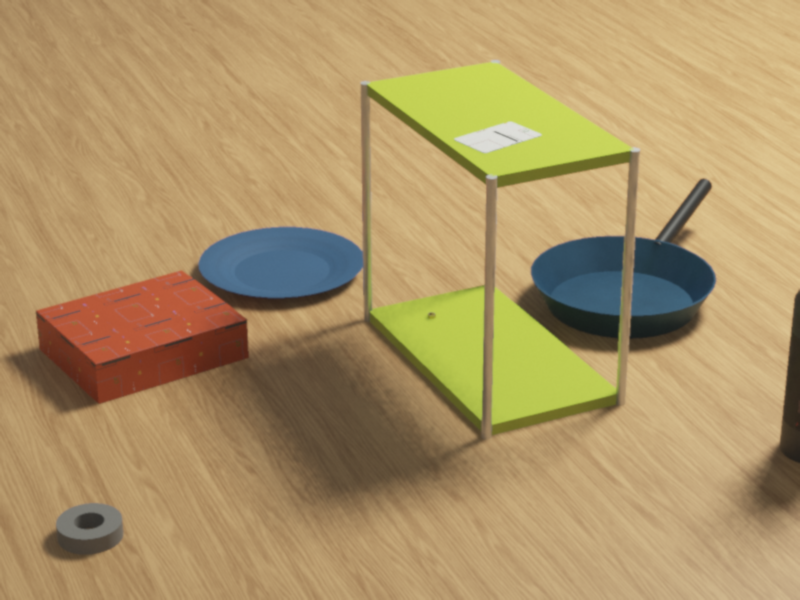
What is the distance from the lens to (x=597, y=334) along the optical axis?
7.702 feet

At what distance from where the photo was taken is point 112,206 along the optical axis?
8.928 feet

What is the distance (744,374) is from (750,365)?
25 mm

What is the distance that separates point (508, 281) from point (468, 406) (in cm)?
36.9

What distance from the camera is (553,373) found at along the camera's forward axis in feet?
7.321

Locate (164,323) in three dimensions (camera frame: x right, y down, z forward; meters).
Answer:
(-0.287, 0.029, 2.263)

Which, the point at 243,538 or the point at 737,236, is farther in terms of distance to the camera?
the point at 737,236

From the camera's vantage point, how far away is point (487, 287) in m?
2.036

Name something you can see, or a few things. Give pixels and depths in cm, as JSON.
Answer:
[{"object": "box", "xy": [141, 335], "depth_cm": 223.5}, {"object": "pan", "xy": [658, 281], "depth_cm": 248.1}]

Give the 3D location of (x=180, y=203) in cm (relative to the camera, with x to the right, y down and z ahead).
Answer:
(-32.3, -14.2, 273.0)

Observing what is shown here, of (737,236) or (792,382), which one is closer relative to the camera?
(792,382)

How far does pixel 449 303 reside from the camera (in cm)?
240.1

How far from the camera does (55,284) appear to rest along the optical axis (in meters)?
2.488

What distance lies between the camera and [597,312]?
230.9 centimetres

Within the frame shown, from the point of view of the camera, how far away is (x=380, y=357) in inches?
90.54

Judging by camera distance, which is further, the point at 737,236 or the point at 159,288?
the point at 737,236

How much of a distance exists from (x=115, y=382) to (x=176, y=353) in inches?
3.28
